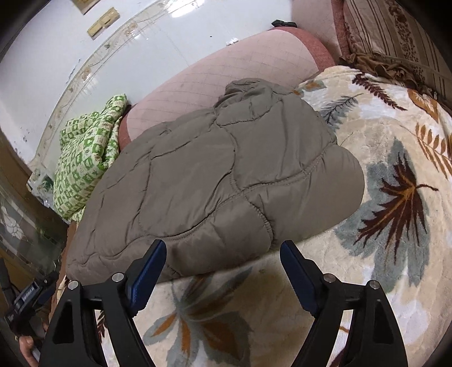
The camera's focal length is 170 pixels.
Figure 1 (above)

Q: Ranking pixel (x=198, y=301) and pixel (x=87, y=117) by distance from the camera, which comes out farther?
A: pixel (x=87, y=117)
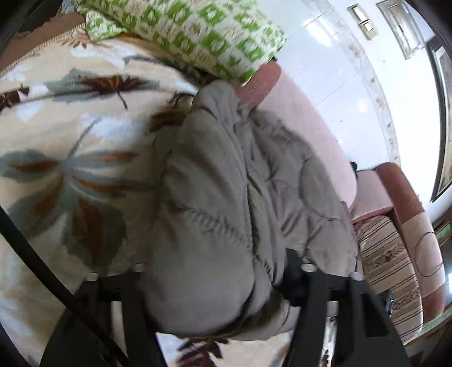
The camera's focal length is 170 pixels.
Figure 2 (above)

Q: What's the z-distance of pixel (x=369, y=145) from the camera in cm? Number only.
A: 71.2
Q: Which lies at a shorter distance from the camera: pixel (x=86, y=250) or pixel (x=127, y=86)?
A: pixel (x=86, y=250)
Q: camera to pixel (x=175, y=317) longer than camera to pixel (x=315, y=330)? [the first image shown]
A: yes
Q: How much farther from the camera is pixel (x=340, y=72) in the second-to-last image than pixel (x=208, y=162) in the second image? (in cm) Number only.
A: 22.7
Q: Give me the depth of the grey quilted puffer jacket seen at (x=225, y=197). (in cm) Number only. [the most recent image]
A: 9.4
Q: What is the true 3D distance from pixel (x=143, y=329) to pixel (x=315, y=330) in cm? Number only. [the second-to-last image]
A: 23.8
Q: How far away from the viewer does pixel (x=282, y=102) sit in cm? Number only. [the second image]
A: 38.4
